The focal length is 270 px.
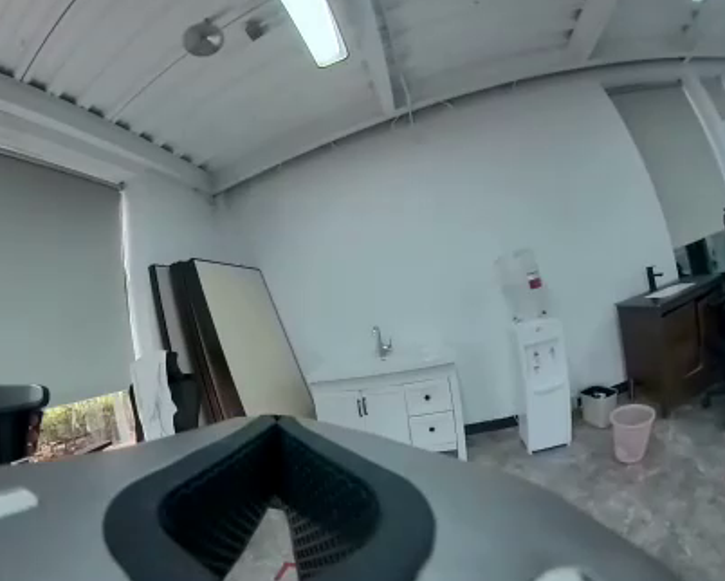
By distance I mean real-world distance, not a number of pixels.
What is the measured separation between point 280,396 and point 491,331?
68.53 inches

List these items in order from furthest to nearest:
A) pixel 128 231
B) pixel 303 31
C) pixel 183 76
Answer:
pixel 128 231 → pixel 183 76 → pixel 303 31

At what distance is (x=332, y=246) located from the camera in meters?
2.454

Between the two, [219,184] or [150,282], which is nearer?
[150,282]

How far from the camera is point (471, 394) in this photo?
2.200 m

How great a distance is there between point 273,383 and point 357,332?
0.840 meters

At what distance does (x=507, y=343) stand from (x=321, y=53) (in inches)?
93.16

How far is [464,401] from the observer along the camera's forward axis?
2207 mm

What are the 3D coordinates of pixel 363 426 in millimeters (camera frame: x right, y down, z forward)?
(40, 967, 1867)

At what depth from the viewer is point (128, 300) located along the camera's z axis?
1.570 m

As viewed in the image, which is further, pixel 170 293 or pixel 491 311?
pixel 491 311

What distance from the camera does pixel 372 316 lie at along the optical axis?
7.777ft

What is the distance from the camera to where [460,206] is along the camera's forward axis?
2.268 m

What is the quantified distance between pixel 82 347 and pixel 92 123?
1.638 m

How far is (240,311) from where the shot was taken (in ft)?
6.478

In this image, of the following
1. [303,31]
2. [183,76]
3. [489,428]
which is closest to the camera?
[303,31]

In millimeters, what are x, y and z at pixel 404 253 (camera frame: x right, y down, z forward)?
(361, -308, 2341)

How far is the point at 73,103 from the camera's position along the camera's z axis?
93.4cm

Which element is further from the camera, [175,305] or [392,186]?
[392,186]

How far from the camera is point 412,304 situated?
2318 mm

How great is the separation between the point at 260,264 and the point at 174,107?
1.629 metres

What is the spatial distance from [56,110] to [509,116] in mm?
3562

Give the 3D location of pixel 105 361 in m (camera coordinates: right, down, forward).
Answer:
(-1.715, 0.523, 1.297)
